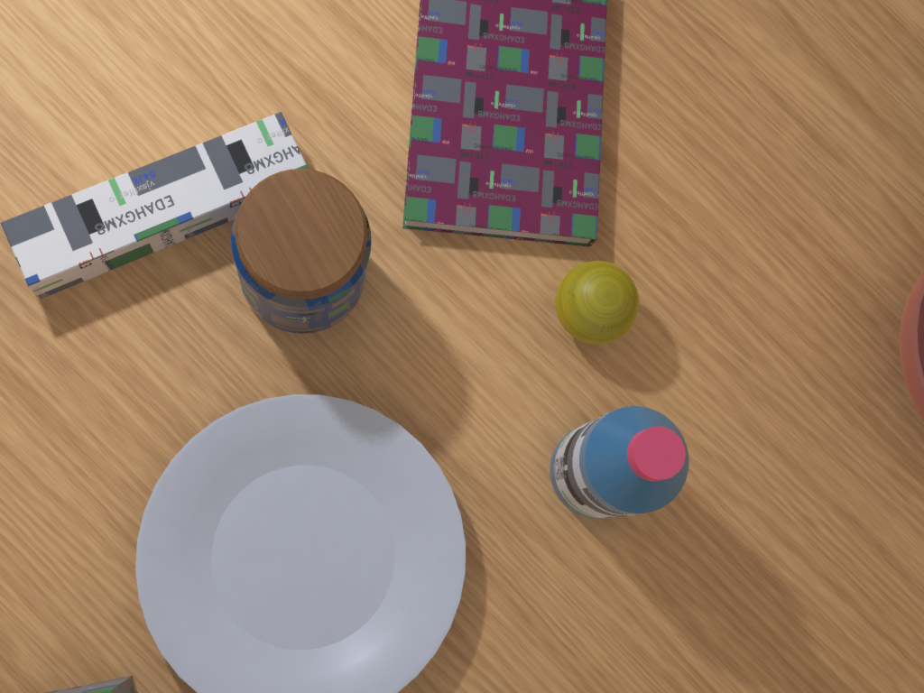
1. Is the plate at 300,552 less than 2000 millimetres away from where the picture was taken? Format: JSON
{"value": true}
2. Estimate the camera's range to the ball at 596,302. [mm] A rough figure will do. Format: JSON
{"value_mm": 740}
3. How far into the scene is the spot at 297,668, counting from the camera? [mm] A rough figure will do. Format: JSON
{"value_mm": 720}
